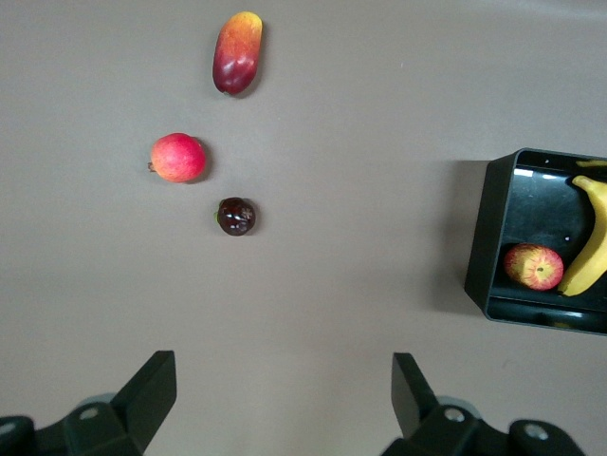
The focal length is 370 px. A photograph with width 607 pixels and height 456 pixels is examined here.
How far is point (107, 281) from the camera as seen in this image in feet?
2.092

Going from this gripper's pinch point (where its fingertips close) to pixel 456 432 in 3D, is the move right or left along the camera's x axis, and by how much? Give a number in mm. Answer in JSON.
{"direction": "right", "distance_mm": 50}

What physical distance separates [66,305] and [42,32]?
454 millimetres

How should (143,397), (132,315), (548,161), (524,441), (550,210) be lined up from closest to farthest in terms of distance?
1. (524,441)
2. (143,397)
3. (548,161)
4. (550,210)
5. (132,315)

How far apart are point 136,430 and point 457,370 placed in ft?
2.065

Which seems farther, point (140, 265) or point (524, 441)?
point (140, 265)

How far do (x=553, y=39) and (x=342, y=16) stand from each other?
1.065ft

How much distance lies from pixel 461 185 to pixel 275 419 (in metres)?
0.517

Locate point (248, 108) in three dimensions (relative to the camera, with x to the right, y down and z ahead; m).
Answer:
(-0.094, -0.198, 0.591)

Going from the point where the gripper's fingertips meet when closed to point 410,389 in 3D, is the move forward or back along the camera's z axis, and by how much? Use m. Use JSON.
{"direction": "back", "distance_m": 0.042}

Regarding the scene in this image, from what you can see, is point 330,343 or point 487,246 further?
point 330,343

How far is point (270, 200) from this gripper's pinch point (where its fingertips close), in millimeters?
460

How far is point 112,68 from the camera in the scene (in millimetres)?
590

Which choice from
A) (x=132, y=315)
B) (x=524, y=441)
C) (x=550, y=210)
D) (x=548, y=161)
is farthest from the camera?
(x=132, y=315)

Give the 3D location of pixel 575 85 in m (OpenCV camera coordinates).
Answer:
(0.417, -0.227, 0.566)

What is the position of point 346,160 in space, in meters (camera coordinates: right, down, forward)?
(0.065, -0.116, 0.594)

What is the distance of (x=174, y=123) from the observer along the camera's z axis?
59.8 cm

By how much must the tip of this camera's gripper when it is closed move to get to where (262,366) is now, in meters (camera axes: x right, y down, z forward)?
(-0.068, 0.174, 0.482)

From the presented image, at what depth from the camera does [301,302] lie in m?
0.628

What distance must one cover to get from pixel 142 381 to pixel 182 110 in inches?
21.75

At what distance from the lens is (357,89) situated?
580 mm

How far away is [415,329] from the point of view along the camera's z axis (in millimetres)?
626

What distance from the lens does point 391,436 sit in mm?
653

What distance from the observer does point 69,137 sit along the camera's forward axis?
60.7 cm

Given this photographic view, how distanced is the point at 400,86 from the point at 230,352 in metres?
0.527

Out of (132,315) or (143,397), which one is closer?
(143,397)

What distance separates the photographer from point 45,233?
0.630m
